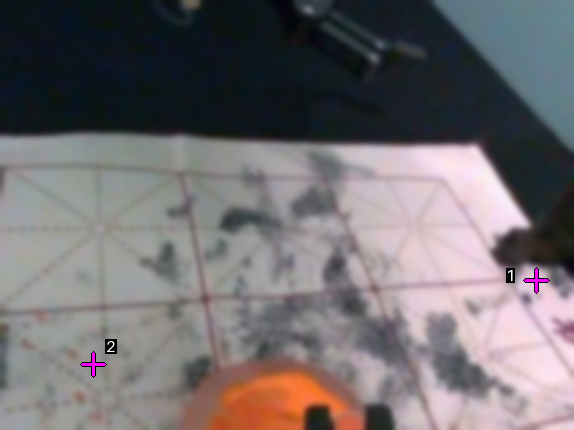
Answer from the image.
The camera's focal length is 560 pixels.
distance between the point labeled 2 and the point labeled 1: 273 mm.
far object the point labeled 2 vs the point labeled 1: The point labeled 1.
